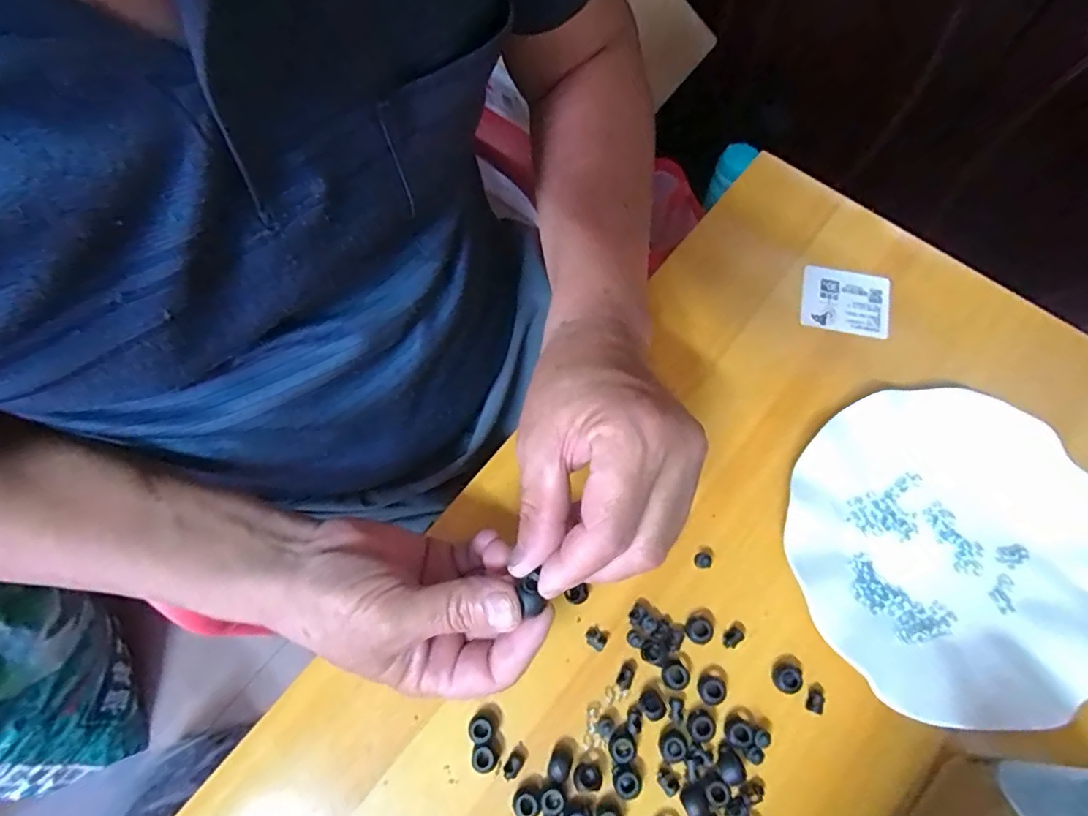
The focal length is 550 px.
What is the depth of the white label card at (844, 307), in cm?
39.2
